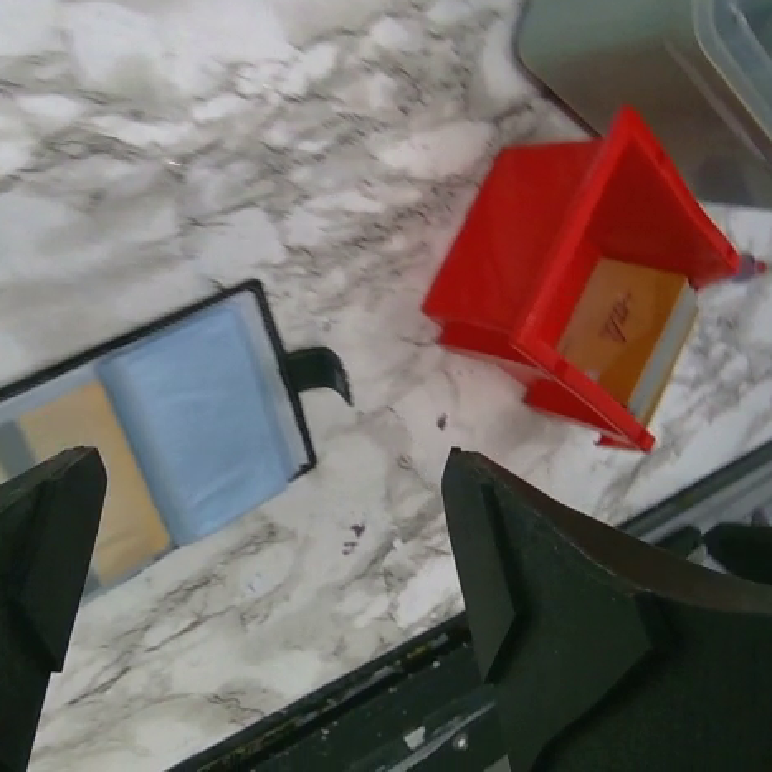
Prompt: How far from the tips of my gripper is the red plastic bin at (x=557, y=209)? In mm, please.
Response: 224 millimetres

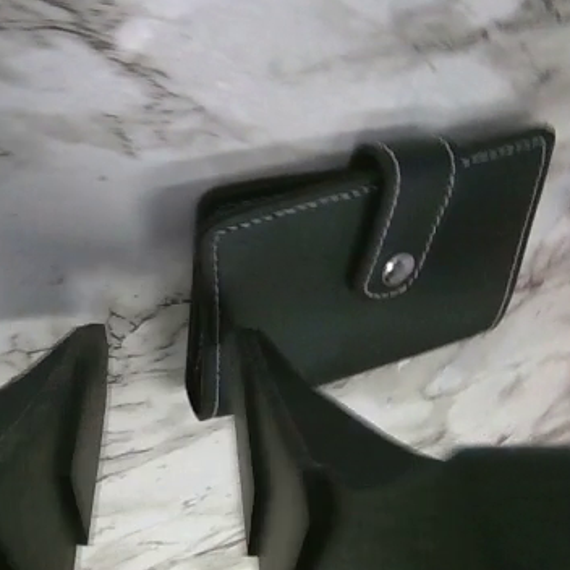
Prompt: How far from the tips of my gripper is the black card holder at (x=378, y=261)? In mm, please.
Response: 55 millimetres

